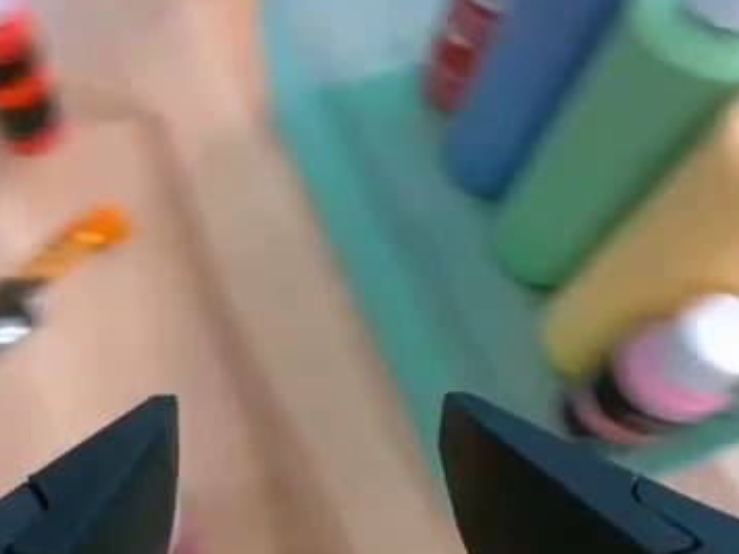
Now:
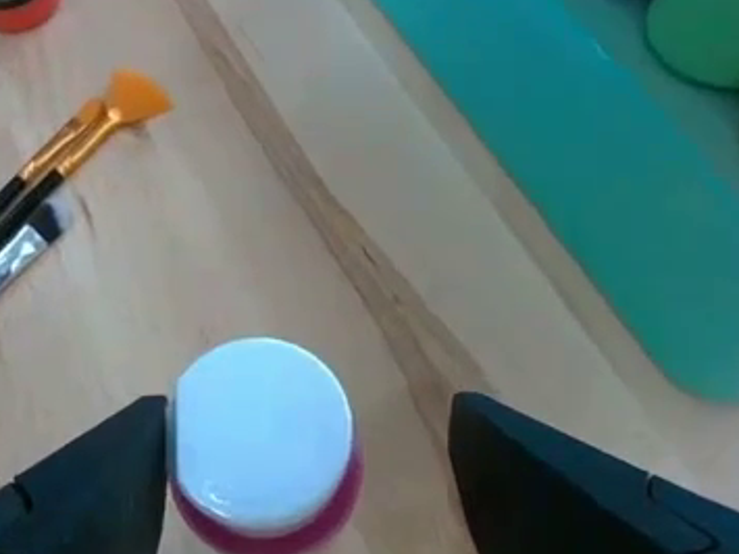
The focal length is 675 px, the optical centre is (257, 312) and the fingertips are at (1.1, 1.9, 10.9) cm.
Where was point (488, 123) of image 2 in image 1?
[358, 288]
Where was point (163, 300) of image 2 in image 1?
[100, 390]
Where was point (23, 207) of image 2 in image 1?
[9, 301]
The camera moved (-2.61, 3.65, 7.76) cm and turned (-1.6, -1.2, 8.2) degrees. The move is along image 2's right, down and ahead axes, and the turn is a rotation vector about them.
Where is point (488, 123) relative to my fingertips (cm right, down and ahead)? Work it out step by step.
In image 1: (358, 288)
Lens distortion: small
With the camera's turn undone = (358, 288) rotated by (1.6, 1.2, -8.2) degrees = (367, 254)
Parallax in y = 254 − 123 = 131 px
Pixels from centre = 254 − 312 = -58 px
Depth = (focal length × move down − pixels from centre × move ahead) ÷ parallax = (675 × 3.65 − (-58) × 7.76) ÷ 131 = (2463.75 − (-450.08)) ÷ 131 = 2913.83 ÷ 131 = 22.2 cm
Right of the camera = (x − centre x) × depth ÷ focal length = (488 − 257) × 22.2 ÷ 675 = 7.6 cm
Down from the camera = (y − centre y) × depth ÷ focal length = (123 − 312) × 22.2 ÷ 675 = -6.2 cm
From the fingertips = (right, down, depth) − fingertips = (7.6, -6.2, 22.2) − (1.1, 1.9, 10.9) = (6.5, -8.1, 11.3) cm
Between the fingers? no
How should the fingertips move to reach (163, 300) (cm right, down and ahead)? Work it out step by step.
In image 1: (100, 390)
Lens distortion: small
With the camera's turn undone = (100, 390) rotated by (1.6, 1.2, -8.2) degrees = (127, 391)
Parallax in y = 391 − 300 = 91 px
Pixels from centre = 391 − 312 = 79 px
Depth = (focal length × move down − pixels from centre × move ahead) ÷ parallax = (675 × 3.65 − 79 × 7.76) ÷ 91 = (2463.75 − 613.04) ÷ 91 = 1850.71 ÷ 91 = 20.3 cm
Right of the camera = (x − centre x) × depth ÷ focal length = (163 − 257) × 20.3 ÷ 675 = -2.8 cm
Down from the camera = (y − centre y) × depth ÷ focal length = (300 − 312) × 20.3 ÷ 675 = -0.4 cm
From the fingertips = (right, down, depth) − fingertips = (-2.8, -0.4, 20.3) − (1.1, 1.9, 10.9) = (-3.9, -2.3, 9.4) cm
Between the fingers? no
